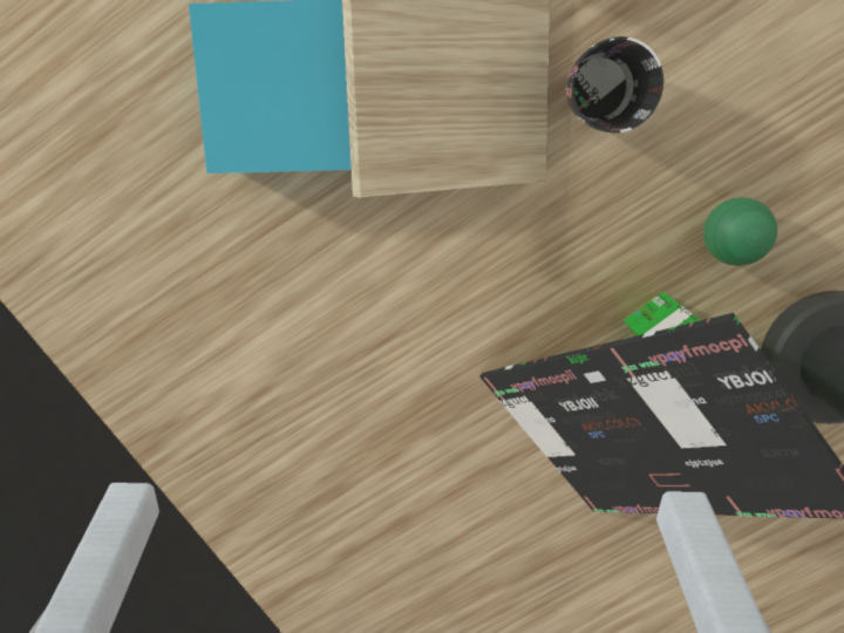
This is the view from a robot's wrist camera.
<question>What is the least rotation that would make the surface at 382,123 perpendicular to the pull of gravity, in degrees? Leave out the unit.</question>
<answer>29</answer>
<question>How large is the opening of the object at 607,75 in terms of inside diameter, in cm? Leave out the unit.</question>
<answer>4.8</answer>
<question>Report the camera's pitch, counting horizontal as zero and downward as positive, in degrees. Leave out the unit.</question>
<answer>74</answer>
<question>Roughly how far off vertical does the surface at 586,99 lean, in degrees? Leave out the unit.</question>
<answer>90</answer>
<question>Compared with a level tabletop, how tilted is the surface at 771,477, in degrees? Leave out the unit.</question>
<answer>48</answer>
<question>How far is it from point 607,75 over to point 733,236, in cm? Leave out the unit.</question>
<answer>12.3</answer>
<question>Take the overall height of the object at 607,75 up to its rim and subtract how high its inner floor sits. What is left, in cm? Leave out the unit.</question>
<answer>4.8</answer>
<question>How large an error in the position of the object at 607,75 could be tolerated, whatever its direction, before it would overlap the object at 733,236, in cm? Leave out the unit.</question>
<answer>8.1</answer>
